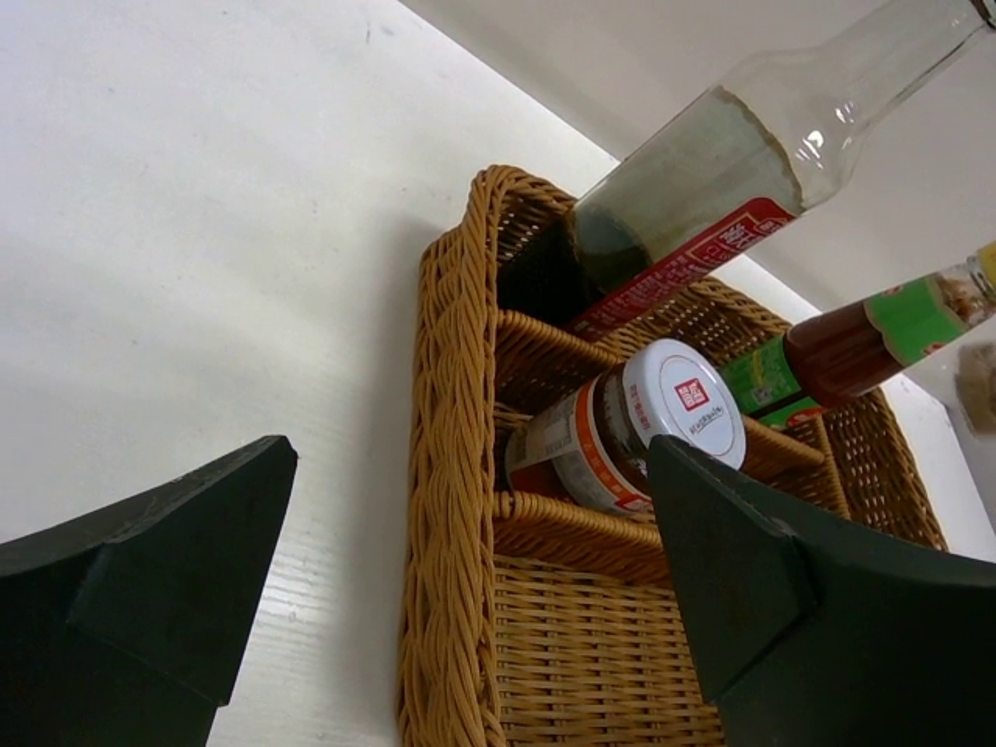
Between the jar lid at (679, 397) and the tall bottle at (763, 148), the end effector is closest to the jar lid.
From the end effector fingertips to the red label at (763, 217) it is 16 centimeters.
